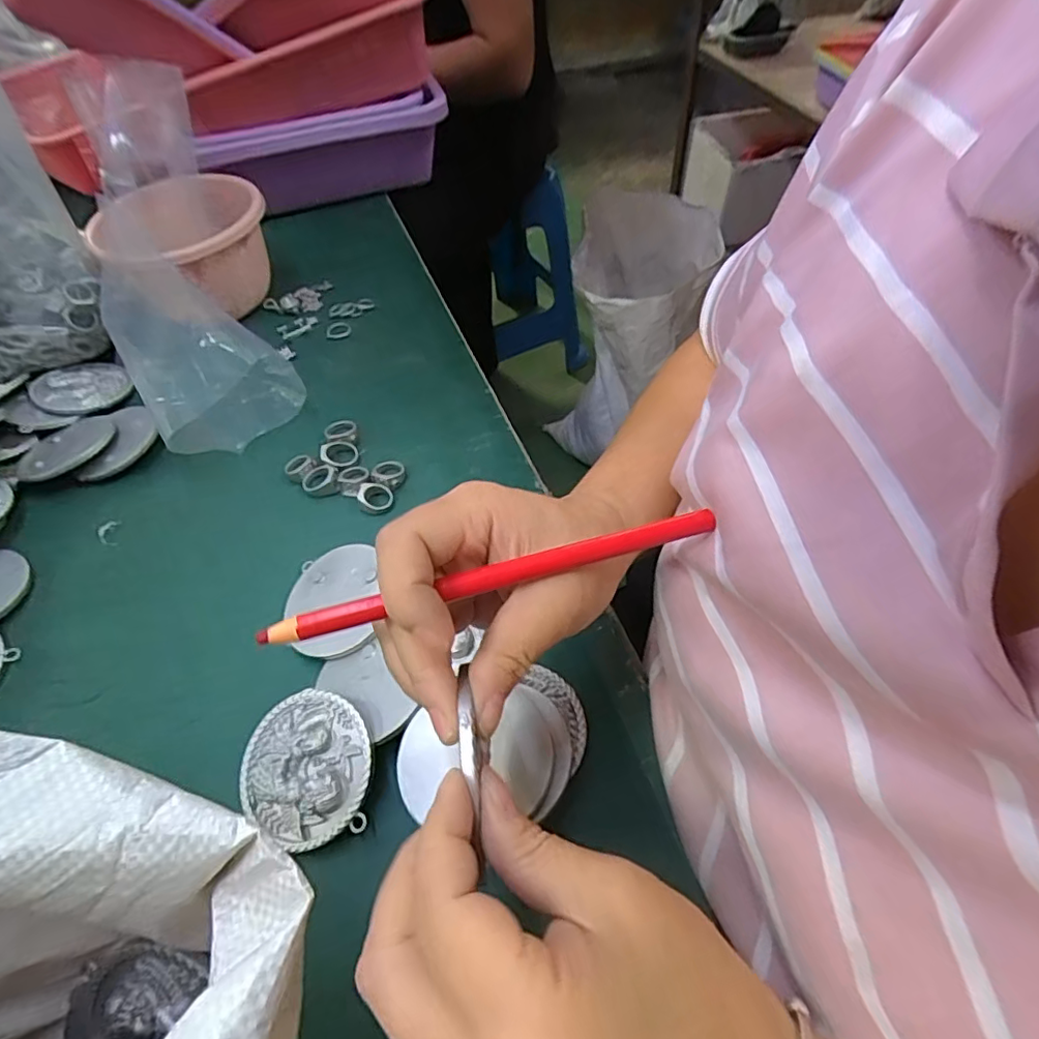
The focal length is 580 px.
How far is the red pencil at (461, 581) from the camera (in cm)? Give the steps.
Edges: (254, 639), (716, 520)
Actual size across the view ≈ 17.0 cm
Size in pixels = √((716 − 254)² + (639 − 520)²) = 477 px
Depth = focal length × actual size ÷ size in pixels = 580 × 17.0 ÷ 477 = 20.7 cm
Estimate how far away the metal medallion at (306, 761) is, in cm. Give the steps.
Edges: (306, 689), (306, 852)
Actual size across the view ≈ 8.3 cm
Size in pixels = 852 − 689 = 163 px
Depth = focal length × actual size ÷ size in pixels = 580 × 8.3 ÷ 163 = 29.5 cm
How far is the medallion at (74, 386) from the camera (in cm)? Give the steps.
Edges: (31, 401), (130, 380)
Actual size across the view ≈ 8.7 cm
Size in pixels = √((130 − 31)² + (401 − 380)²) = 101 px
Depth = focal length × actual size ÷ size in pixels = 580 × 8.7 ÷ 101 = 50.0 cm
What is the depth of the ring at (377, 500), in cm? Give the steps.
Edges: (355, 497), (394, 497)
Actual size across the view ≈ 2.8 cm
Size in pixels = 394 − 355 = 39 px
Depth = focal length × actual size ÷ size in pixels = 580 × 2.8 ÷ 39 = 41.6 cm
